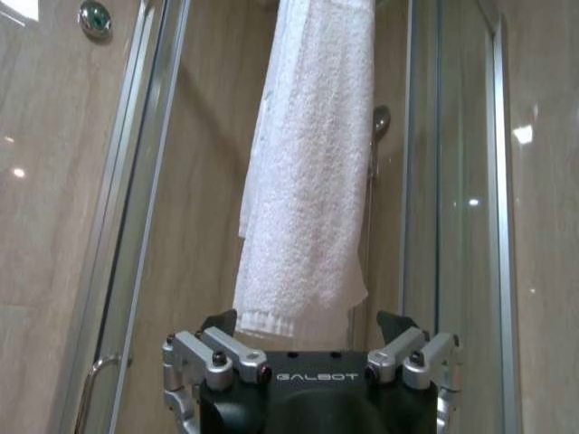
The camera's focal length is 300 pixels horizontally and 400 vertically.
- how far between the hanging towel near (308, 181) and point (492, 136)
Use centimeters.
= 80.9
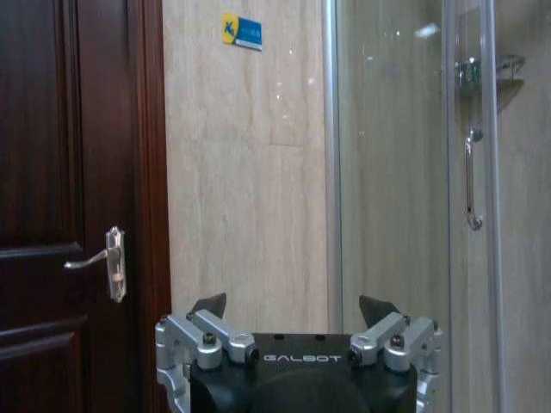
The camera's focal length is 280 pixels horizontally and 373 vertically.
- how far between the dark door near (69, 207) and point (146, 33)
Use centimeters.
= 39.5
